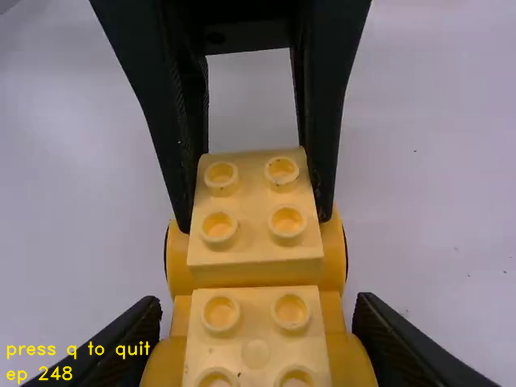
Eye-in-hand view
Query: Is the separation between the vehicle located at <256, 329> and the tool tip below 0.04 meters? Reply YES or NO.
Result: YES
